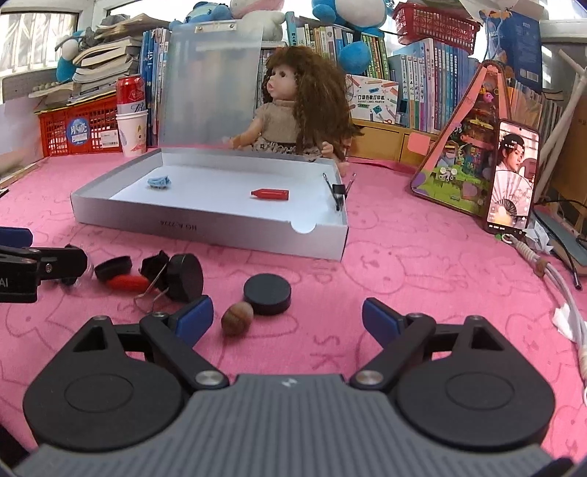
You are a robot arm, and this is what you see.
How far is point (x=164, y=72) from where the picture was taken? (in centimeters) 50.5
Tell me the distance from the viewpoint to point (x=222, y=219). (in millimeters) 227
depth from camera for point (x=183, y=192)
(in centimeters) 34.0
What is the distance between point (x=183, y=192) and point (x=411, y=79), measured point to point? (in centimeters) 51.7
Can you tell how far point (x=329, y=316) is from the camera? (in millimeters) 183
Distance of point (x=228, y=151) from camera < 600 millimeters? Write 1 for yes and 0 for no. 1
